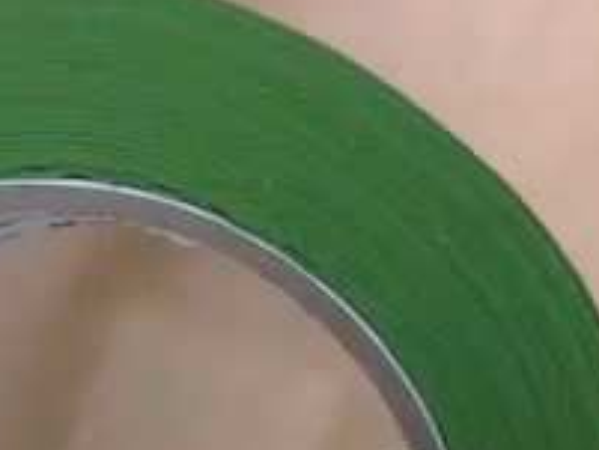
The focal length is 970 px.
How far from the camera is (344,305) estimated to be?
0.092 metres

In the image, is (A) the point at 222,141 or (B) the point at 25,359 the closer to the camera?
(A) the point at 222,141

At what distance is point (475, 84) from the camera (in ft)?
0.545

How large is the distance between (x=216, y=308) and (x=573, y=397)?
0.088 m

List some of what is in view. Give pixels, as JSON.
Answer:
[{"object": "green ring-shaped tape roll", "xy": [93, 126]}]

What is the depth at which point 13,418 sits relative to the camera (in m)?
0.169

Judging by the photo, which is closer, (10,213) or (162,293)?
(10,213)

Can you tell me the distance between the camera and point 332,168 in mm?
93

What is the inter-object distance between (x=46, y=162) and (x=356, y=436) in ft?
0.284

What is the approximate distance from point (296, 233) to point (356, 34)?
0.083 meters

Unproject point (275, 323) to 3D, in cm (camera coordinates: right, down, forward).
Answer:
(-0.4, 1.7, 16.6)

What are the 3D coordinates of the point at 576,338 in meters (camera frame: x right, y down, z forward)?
(0.027, 0.011, 0.090)

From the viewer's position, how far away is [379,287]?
0.092m

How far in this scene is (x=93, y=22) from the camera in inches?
3.76

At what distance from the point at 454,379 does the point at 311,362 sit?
0.249 ft

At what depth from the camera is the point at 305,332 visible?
0.543 ft

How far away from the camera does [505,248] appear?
9.1 cm
